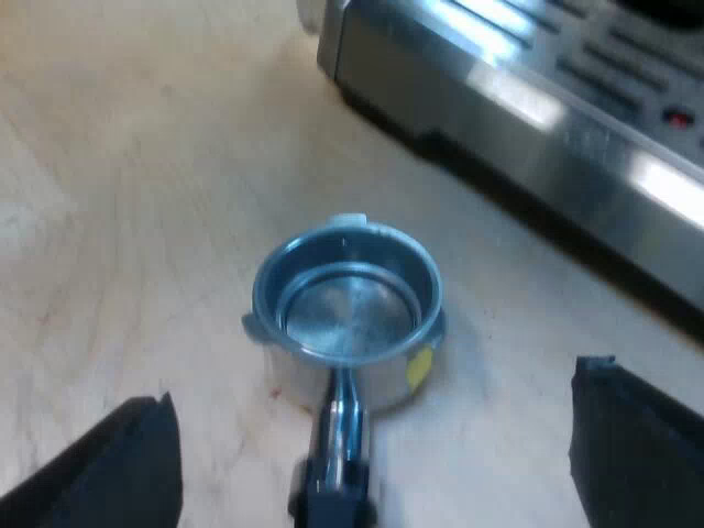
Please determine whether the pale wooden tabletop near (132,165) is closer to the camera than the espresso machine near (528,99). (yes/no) no
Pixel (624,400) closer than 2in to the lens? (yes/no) no
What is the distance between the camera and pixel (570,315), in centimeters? 24.9cm
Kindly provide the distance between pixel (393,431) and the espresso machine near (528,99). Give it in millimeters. 127mm
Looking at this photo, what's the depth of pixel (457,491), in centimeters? 21.0cm
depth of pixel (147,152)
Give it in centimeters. 31.6cm
